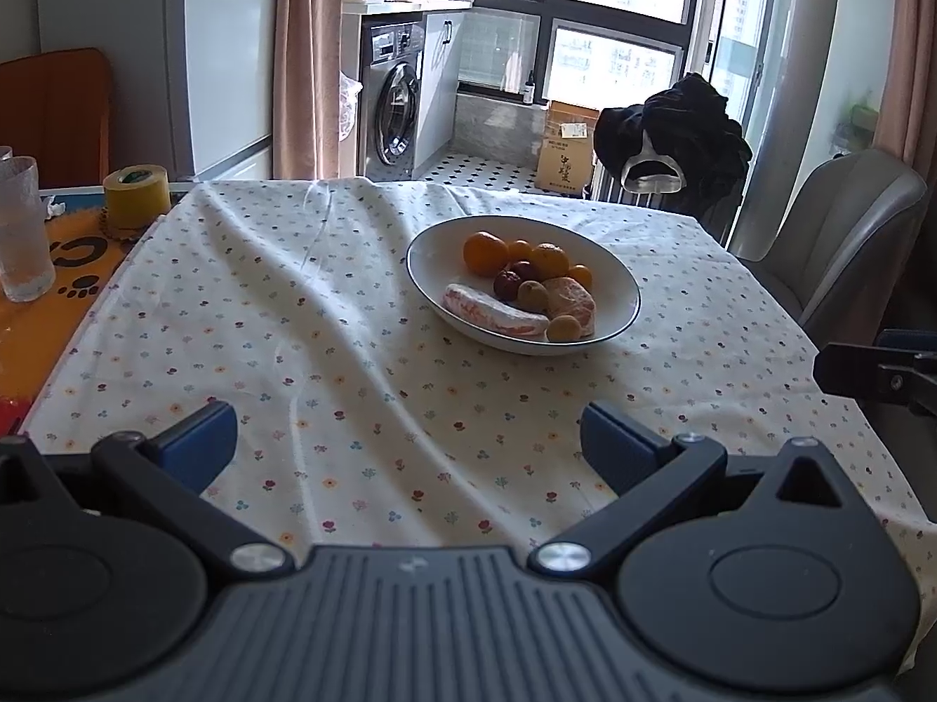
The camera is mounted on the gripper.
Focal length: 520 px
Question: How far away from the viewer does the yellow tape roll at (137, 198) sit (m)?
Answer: It's roughly 0.528 m from the lens.

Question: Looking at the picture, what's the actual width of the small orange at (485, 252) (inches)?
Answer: 1.7 in

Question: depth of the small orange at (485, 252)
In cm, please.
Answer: I'd say 48.0 cm.

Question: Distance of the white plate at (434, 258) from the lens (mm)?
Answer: It's about 479 mm away.

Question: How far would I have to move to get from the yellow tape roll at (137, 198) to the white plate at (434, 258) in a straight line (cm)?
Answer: Just about 34.1 cm.

